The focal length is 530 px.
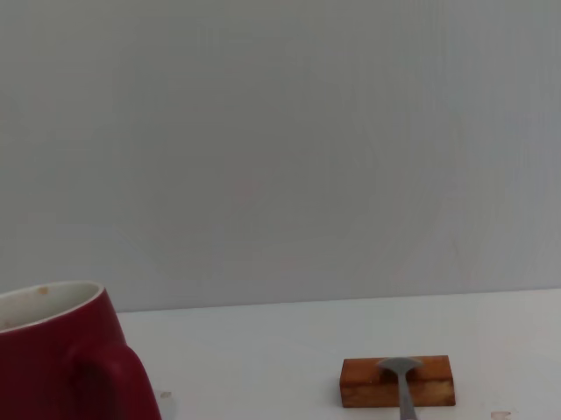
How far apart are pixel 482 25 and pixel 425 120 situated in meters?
0.083

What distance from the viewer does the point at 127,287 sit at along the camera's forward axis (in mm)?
512

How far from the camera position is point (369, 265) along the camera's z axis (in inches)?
18.82

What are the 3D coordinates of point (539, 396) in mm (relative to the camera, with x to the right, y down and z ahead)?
(148, 109, 314)

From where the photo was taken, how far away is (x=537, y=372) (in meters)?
0.339

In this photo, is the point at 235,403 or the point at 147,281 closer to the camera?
the point at 235,403

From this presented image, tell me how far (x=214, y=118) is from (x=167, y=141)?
47mm

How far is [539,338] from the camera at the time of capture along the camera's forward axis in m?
0.383

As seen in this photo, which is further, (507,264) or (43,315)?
(507,264)

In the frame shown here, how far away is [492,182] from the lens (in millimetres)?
450

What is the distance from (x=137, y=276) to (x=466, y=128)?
32.6cm

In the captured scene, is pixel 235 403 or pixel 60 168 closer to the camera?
pixel 235 403

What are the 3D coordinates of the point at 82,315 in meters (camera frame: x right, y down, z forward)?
(-0.101, 0.052, 0.264)

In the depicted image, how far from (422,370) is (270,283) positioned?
7.81 inches

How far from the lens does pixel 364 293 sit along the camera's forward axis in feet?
1.592

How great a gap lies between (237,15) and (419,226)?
235 millimetres

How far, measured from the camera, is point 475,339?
1.284 ft

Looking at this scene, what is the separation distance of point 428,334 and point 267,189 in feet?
0.593

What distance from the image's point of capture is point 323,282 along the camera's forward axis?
0.487 metres

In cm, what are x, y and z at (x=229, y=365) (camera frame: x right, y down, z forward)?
(-4.2, 11.4, 39.3)

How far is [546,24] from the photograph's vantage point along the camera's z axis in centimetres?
41.7
